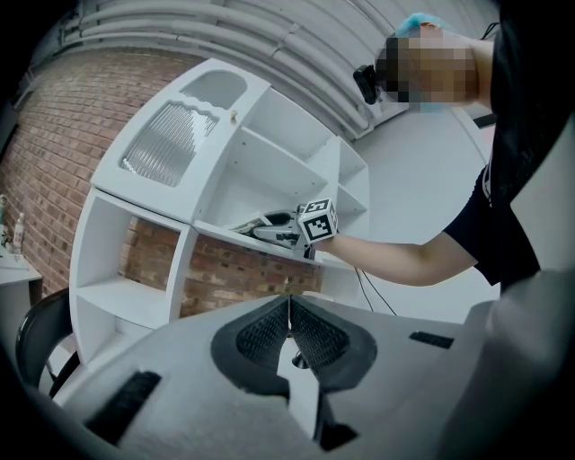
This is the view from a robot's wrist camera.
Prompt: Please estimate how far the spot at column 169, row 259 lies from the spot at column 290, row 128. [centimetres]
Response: 84.2 cm.

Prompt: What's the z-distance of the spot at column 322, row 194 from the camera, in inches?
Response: 21.5 in.

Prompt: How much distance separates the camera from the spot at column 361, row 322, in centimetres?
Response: 6.4 cm.

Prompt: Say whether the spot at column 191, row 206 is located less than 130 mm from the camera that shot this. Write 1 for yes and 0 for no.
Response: 0

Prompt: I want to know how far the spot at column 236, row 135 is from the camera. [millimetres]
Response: 362 mm.

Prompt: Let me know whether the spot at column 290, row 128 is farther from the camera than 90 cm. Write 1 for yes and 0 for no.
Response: 0

